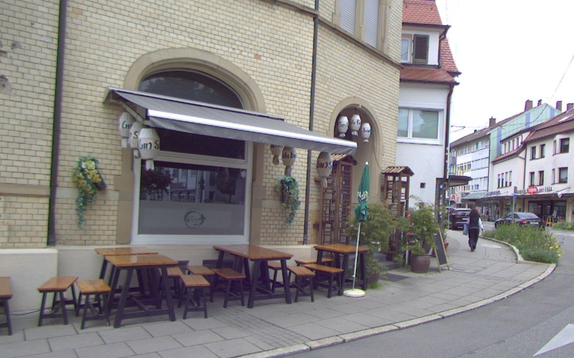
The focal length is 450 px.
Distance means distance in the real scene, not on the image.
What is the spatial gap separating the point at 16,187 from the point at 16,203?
0.21m

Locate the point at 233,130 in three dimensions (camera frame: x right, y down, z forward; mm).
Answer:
(-650, -570, 5605)

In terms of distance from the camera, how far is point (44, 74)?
6568 millimetres

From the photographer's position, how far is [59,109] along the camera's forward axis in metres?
6.97

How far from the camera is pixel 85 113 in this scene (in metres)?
7.14

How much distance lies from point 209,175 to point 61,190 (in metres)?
6.72

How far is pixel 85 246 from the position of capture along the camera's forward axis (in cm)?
703

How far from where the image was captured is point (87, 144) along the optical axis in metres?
7.20

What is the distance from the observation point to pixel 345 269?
867cm

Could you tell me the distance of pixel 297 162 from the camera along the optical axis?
356 inches

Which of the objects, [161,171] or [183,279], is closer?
[183,279]

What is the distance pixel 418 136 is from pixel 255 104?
7.76m

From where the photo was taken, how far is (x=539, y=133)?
4620 cm

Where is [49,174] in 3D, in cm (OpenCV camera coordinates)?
(-347, -5, 682)

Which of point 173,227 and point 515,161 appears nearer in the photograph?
point 173,227

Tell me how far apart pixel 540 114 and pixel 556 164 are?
19.1 m

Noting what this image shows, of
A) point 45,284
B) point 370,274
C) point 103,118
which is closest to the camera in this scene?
point 45,284

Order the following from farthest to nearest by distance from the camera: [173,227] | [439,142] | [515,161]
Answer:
1. [515,161]
2. [439,142]
3. [173,227]

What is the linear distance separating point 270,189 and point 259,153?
70 cm

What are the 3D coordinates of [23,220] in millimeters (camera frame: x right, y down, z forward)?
(-3621, 563, 6416)

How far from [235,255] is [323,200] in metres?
2.26

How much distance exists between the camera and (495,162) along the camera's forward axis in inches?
2293

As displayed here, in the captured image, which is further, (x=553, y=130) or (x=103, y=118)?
(x=553, y=130)
